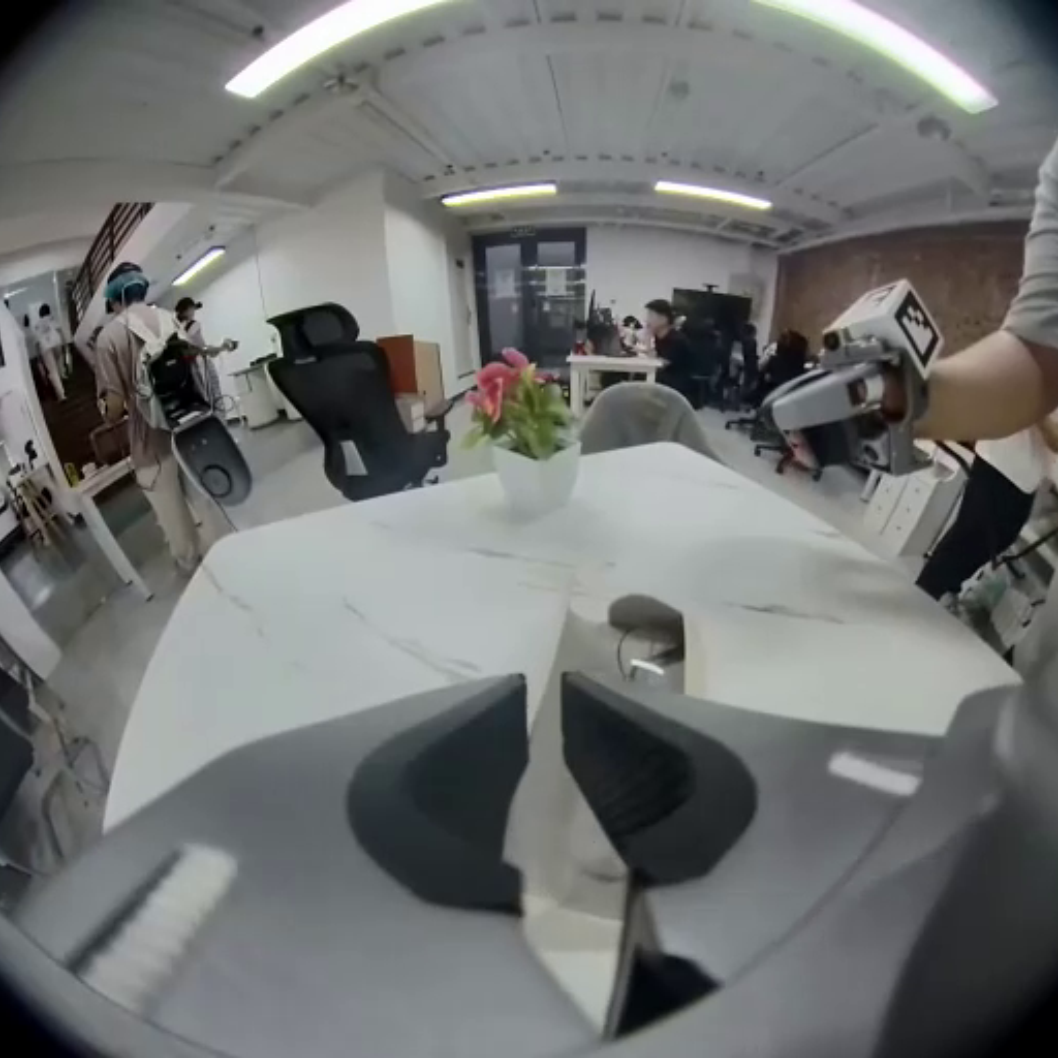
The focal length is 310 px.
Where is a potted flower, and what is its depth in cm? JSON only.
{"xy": [519, 410], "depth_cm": 27.2}
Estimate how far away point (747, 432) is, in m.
3.010
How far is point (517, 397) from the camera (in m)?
0.271
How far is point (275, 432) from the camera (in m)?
2.903
